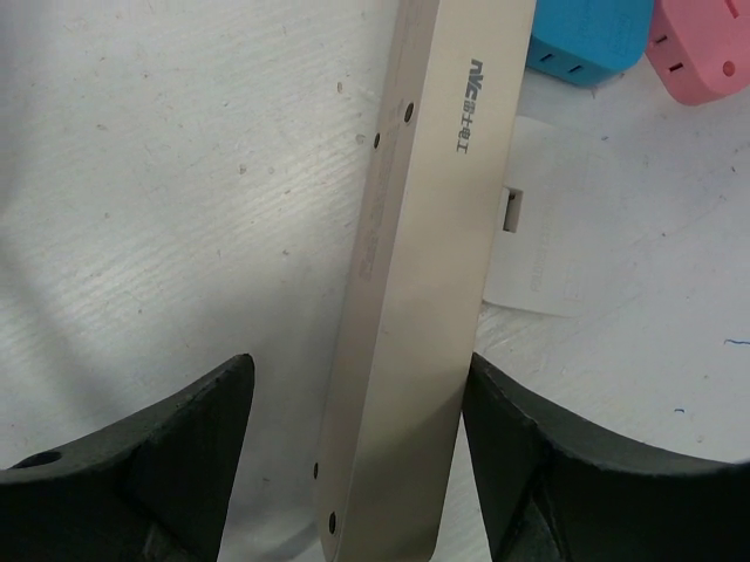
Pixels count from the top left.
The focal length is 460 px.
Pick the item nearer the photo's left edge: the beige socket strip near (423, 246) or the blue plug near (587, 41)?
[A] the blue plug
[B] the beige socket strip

B

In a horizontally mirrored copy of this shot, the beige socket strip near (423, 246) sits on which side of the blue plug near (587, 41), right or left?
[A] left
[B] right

B

